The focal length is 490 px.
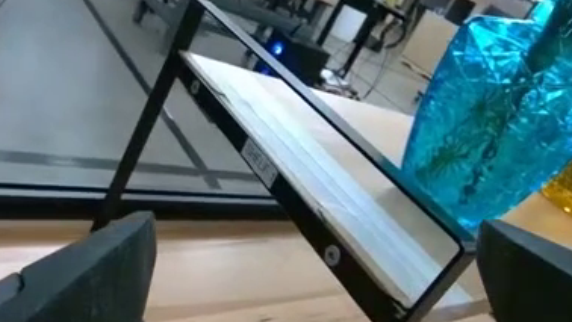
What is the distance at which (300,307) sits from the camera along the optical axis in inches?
14.82

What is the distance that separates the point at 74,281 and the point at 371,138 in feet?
0.84

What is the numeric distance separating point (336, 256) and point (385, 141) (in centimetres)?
15.0

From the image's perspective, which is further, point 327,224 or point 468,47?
point 468,47

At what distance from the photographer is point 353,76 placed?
14.505 ft

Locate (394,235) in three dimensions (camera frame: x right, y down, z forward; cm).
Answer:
(4.5, 3.1, 20.5)

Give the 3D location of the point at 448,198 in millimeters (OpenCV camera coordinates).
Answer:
(80, 19, 243)

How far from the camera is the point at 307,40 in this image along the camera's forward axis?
3.73 meters

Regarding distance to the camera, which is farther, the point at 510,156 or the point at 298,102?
the point at 298,102

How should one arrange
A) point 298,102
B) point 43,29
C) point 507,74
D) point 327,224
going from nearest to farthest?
point 327,224
point 507,74
point 298,102
point 43,29

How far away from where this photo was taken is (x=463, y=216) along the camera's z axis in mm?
246

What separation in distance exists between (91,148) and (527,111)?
6.531 feet

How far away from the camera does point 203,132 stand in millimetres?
2672

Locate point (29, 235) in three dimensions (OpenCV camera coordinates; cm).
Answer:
(-16.5, 4.8, 31.2)

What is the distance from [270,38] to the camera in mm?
3677

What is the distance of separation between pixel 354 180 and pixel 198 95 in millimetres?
95

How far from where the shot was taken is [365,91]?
4.38 metres

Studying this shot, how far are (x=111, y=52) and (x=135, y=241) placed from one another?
312.1 cm

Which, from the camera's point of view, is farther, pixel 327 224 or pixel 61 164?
pixel 61 164

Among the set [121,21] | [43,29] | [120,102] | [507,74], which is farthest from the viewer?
[121,21]

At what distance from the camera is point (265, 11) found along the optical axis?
355.4 cm

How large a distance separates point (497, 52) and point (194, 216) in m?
0.27

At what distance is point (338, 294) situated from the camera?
16.26 inches
